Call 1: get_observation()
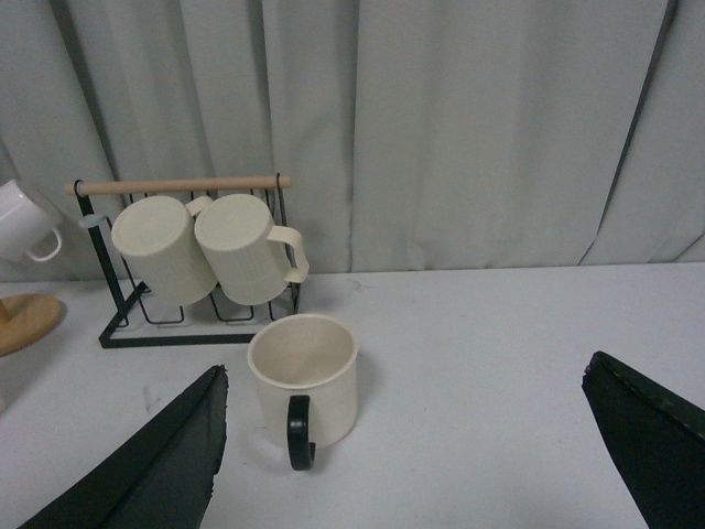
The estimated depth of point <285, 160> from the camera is 508mm.
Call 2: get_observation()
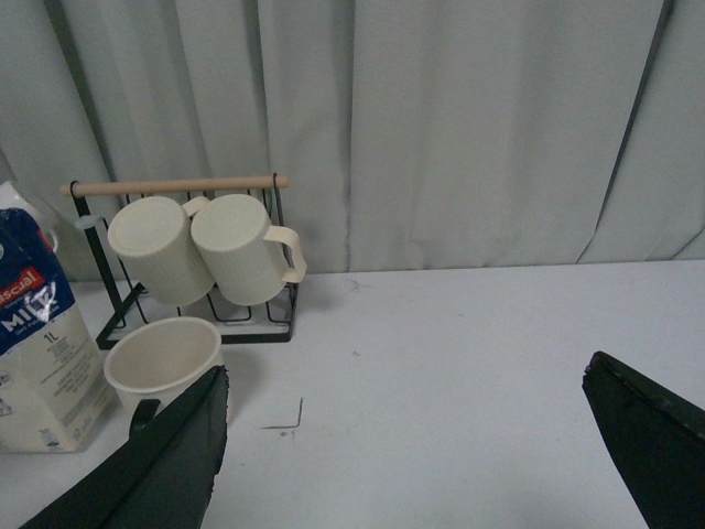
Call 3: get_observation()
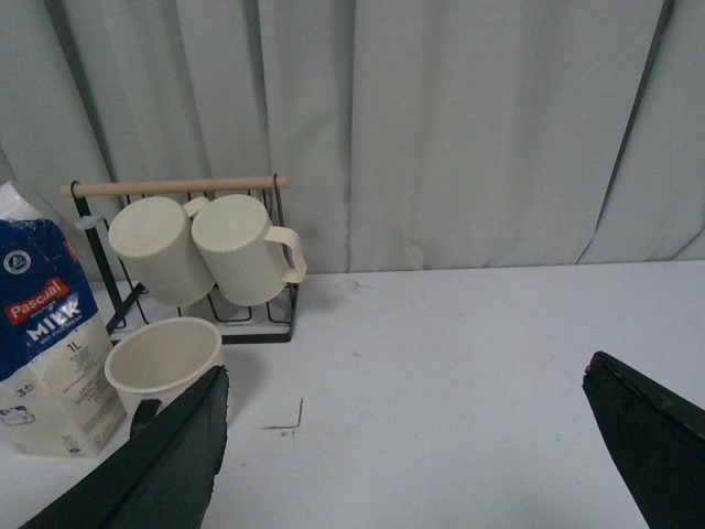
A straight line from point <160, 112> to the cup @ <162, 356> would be 268mm long.
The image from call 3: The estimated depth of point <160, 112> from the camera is 484mm.
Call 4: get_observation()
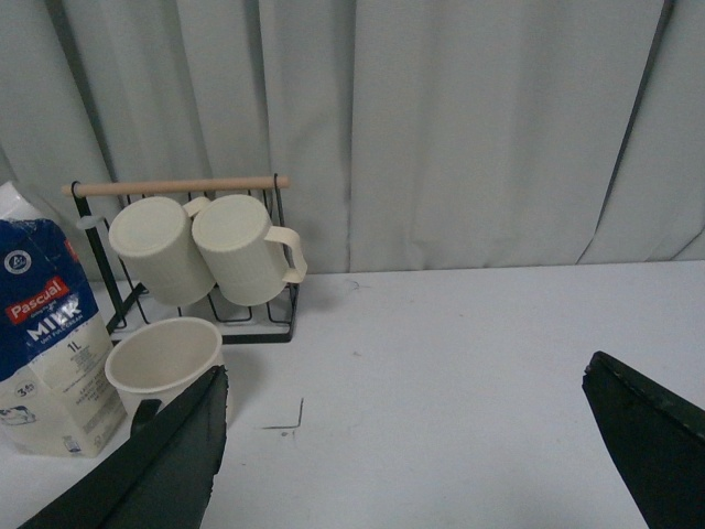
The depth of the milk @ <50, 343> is 332mm.
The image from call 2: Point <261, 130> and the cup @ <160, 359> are 268mm apart.
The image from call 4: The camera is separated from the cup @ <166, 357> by 422mm.
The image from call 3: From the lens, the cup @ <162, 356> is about 419mm away.
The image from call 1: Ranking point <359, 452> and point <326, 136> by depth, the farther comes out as point <326, 136>.
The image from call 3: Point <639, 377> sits 84mm from the camera.
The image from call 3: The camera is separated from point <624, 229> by 592mm.
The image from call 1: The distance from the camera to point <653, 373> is 454mm.
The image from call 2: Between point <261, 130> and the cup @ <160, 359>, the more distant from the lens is point <261, 130>.
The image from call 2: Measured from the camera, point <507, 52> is 458mm away.
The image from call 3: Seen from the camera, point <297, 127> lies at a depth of 491mm.
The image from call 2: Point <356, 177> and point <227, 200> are 168mm apart.
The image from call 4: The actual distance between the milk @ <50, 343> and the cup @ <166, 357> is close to 108mm.
